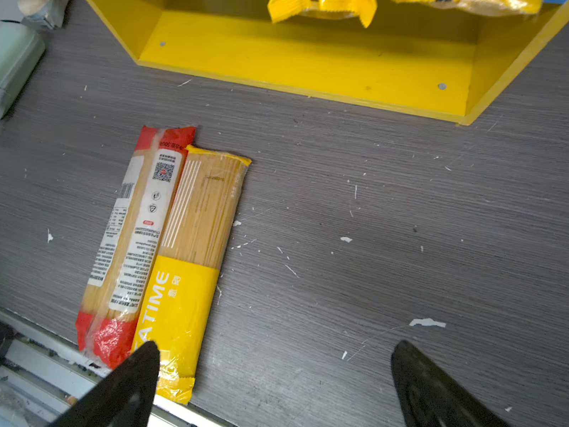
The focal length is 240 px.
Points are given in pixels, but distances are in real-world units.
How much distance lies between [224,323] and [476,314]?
26.6cm

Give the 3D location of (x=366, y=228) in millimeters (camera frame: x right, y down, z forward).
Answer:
(96, 18, 282)

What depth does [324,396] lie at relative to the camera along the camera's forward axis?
24.2cm

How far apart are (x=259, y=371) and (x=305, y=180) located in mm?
213

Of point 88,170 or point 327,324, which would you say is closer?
point 327,324

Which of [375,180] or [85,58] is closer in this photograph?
[375,180]

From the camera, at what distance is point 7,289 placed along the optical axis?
322mm

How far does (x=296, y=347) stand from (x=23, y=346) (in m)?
0.351

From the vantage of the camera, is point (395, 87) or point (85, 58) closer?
point (395, 87)

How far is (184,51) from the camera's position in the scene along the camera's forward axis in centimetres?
38.1

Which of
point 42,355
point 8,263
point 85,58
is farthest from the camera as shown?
point 85,58

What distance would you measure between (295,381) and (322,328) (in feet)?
0.187

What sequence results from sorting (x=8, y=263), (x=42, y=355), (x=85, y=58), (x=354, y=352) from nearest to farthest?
1. (x=354, y=352)
2. (x=42, y=355)
3. (x=8, y=263)
4. (x=85, y=58)

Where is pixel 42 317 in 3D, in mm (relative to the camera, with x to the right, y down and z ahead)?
(-320, 129, 304)

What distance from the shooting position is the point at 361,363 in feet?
0.807

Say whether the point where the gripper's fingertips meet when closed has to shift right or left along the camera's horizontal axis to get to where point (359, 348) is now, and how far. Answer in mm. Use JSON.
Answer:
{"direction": "right", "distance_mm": 81}

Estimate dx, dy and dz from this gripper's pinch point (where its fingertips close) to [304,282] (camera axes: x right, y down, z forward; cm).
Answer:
(2.7, 2.4, 18.1)

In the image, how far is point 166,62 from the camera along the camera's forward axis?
0.381 meters

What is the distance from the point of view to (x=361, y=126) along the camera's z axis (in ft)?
1.048

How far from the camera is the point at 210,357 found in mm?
265

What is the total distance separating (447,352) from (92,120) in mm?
568

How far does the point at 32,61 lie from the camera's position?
1.393 ft

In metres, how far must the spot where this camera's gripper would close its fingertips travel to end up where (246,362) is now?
0.198

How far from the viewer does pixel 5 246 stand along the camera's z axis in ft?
1.119

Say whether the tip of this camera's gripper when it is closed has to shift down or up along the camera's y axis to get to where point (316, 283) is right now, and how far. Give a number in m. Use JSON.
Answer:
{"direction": "down", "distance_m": 0.024}

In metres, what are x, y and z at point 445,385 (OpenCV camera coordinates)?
(0.046, 0.046, 0.069)

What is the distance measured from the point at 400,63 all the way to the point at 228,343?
394mm
